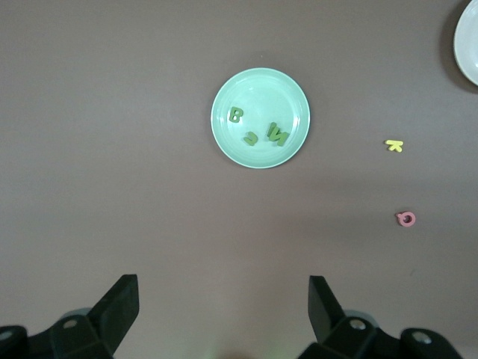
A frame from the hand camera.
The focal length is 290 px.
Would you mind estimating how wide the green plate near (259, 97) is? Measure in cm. 19.7 cm
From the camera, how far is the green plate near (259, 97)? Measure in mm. 597 mm
